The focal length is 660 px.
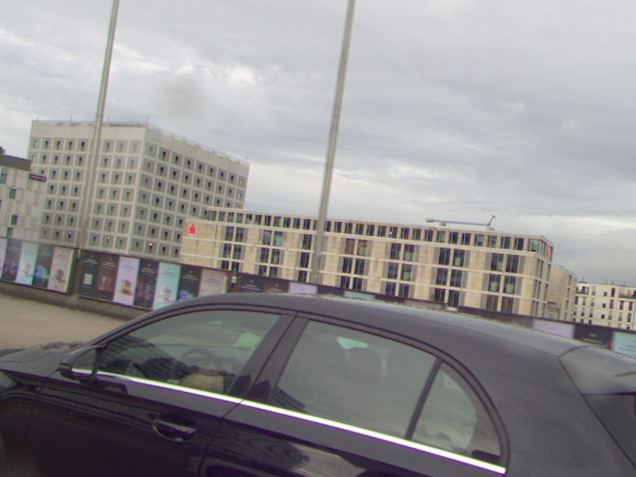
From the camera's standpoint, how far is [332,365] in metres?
4.02

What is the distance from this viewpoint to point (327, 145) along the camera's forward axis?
11.0 metres

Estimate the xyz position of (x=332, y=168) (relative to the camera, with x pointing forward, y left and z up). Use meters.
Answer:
(11.18, -0.29, 1.13)

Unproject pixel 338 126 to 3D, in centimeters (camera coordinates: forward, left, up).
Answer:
(1122, -38, 181)

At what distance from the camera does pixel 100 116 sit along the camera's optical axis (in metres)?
14.4

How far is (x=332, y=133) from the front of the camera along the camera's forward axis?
36.7 feet

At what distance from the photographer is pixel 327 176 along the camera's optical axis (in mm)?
11136

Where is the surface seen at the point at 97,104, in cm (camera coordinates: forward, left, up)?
(1433, 449, 265)

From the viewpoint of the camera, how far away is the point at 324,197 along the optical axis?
36.5 feet

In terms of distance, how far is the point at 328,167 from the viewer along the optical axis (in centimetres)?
1115

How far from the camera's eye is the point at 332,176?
11.2 metres

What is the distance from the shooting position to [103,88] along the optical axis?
14461mm
